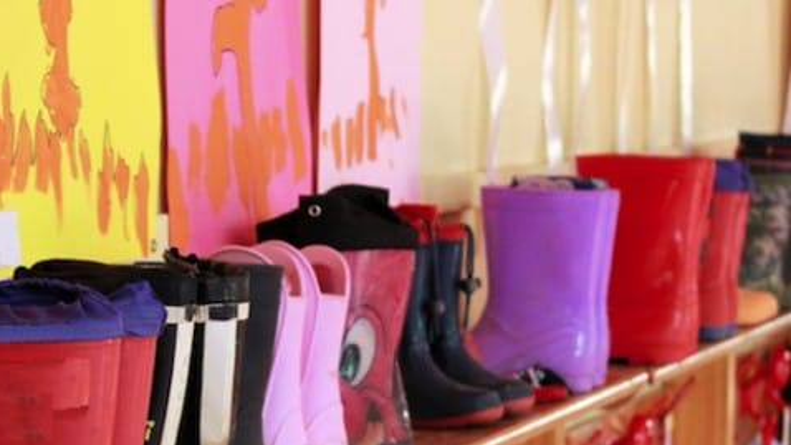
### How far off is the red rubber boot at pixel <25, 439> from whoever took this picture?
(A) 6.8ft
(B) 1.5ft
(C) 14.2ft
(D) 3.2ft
A

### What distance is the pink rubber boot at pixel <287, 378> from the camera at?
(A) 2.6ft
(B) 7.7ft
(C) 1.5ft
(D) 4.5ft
B

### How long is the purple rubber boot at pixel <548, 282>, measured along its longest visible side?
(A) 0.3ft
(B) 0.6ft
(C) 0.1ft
B

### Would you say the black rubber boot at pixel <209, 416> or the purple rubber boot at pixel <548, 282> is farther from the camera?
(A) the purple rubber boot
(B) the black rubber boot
A

